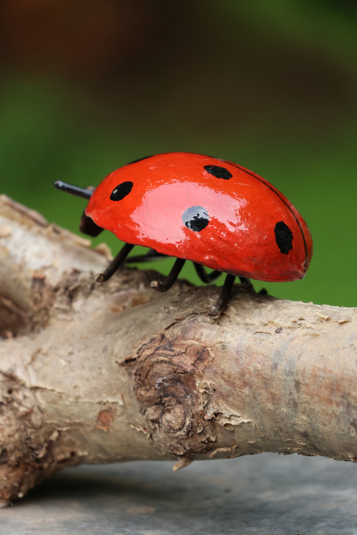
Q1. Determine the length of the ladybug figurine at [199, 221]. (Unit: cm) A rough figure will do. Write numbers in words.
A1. six centimetres

